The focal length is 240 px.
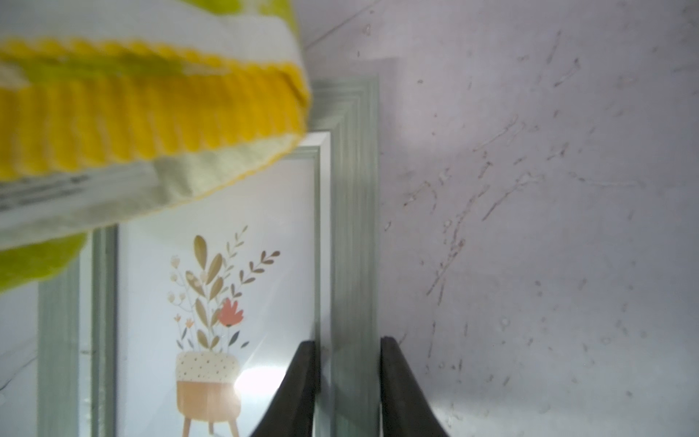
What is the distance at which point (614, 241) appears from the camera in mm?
91

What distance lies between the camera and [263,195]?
10.5cm

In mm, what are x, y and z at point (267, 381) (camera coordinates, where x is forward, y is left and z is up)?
(104, 32, -66)

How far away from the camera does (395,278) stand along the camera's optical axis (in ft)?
0.337

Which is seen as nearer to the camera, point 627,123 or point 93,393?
point 627,123

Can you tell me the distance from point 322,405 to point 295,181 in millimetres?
84

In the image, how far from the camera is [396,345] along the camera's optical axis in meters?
0.087

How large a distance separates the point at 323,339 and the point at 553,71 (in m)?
0.133

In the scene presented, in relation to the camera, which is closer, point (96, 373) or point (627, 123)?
point (627, 123)

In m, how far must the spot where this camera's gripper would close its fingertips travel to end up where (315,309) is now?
0.021

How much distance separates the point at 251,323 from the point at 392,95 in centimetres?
10.8

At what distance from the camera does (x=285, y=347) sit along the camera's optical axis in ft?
0.345

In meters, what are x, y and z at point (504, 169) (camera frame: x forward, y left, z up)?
(0.097, -0.063, 0.017)

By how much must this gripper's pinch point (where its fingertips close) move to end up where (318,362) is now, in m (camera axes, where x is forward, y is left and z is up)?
(0.005, 0.011, -0.006)

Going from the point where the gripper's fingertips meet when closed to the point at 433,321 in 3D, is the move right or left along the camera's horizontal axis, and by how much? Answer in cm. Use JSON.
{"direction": "right", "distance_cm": 3.6}

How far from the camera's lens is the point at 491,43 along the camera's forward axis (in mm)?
97

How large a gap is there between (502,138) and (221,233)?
0.398ft

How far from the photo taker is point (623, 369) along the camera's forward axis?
0.297 feet

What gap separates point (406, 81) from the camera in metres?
0.101

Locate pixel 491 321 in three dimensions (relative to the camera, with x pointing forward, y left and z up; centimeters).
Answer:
(9.7, -5.8, -4.0)

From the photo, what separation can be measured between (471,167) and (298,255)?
0.079m

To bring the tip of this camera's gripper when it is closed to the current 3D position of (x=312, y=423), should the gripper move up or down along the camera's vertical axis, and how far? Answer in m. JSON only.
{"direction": "down", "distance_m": 0.018}

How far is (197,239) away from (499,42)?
0.478 feet

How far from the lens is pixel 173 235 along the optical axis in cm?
10.7
